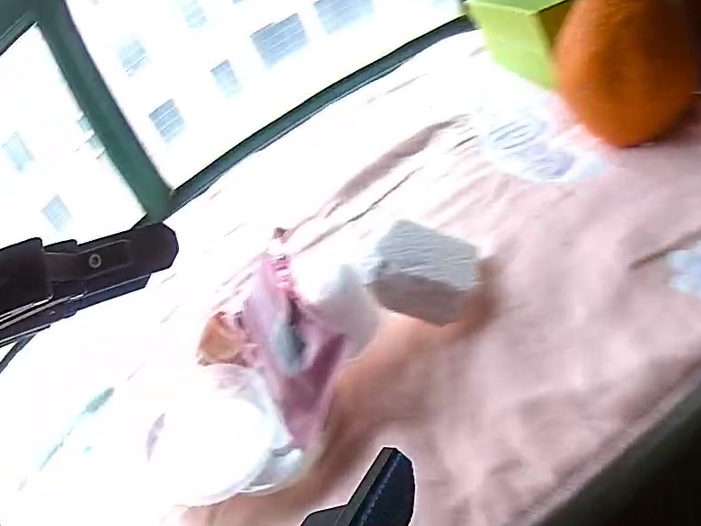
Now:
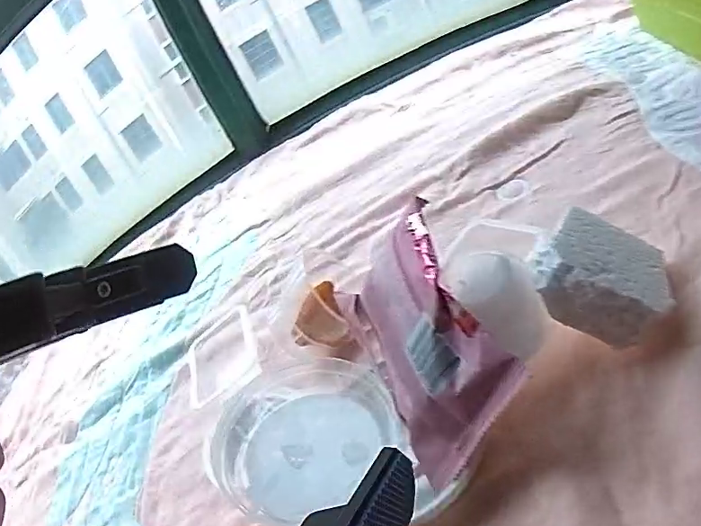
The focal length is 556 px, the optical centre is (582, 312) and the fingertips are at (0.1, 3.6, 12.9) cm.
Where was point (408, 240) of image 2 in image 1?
[271, 260]
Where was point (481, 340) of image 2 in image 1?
[320, 325]
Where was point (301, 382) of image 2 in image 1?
[204, 394]
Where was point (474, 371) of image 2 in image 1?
[317, 349]
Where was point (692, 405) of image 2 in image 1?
[496, 362]
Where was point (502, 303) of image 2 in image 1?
[341, 299]
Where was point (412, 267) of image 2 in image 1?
[272, 280]
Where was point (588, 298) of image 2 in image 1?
[405, 286]
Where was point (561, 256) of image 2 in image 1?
[381, 255]
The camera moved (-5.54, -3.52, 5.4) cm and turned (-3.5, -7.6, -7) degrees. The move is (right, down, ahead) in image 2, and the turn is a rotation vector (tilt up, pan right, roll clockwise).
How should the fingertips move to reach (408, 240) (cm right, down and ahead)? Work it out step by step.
Same point in image 1: (271, 260)
Lens distortion: too large to triangulate
Depth: about 25.1 cm
Right of the camera: about -8.2 cm
Down from the camera: about -3.4 cm
Offset = (right, down, depth) - fingertips = (-8.2, -3.4, 25.1) - (0.1, 3.6, 12.9) = (-8.3, -7.0, 12.2) cm
If I closed now, would that point be between the fingertips? no
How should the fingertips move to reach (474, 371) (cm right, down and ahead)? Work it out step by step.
Same point in image 1: (317, 349)
Lens distortion: large, but it has little effect on this depth
With the camera's turn undone = (317, 349) rotated by (3.5, 7.6, 7) degrees = (402, 287)
Disparity in y = 287 - 371 = -84 px
Pixels from centre = 287 - 312 = -25 px
Depth = (focal length * move down - pixels from centre * move ahead) / disparity = (556 * (-3.52) - (-25) * 5.4) / (-84) = (-1957.12 - (-135)) / (-84) = -1822.12 / (-84) = 21.7 cm
Right of the camera = (x - centre x) * depth / focal length = (474 - 582) * 21.7 / 556 = -4.2 cm
Down from the camera = (y - centre y) * depth / focal length = (371 - 312) * 21.7 / 556 = 2.3 cm
Offset = (right, down, depth) - fingertips = (-4.2, 2.3, 21.7) - (0.1, 3.6, 12.9) = (-4.3, -1.3, 8.8) cm
If I closed now, would that point be between the fingertips? no
